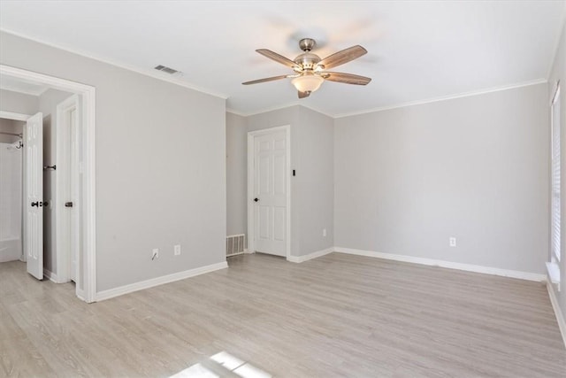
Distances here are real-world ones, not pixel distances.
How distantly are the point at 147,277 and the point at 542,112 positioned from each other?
5115 millimetres

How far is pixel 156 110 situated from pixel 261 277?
2.41 metres

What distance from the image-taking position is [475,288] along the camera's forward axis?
3479mm

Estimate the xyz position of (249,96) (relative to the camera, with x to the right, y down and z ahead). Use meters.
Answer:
(-0.48, -1.34, 4.43)

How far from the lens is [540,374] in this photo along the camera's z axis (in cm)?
187

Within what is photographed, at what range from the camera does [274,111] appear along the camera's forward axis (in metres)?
5.11

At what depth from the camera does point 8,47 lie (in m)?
2.58

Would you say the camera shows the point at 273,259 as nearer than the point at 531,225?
No

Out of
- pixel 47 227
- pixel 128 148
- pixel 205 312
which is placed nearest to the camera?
pixel 205 312

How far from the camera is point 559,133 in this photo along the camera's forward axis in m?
2.83

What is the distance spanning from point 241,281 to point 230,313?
94cm

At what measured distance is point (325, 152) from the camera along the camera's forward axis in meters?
5.39

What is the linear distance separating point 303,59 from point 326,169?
2.81 meters

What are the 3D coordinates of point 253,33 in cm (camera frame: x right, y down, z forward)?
(-26, -134, 264)

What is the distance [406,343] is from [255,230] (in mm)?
3480

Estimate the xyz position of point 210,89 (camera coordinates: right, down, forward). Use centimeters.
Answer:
(-98, -134, 413)

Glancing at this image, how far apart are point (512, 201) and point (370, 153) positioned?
2.07 meters

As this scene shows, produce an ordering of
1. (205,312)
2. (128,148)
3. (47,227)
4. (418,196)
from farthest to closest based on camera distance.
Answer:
(418,196)
(47,227)
(128,148)
(205,312)

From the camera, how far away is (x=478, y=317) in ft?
8.84

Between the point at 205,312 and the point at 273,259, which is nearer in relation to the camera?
the point at 205,312

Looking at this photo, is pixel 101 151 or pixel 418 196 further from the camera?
pixel 418 196

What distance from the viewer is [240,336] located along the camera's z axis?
2.35 meters

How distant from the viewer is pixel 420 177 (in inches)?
185
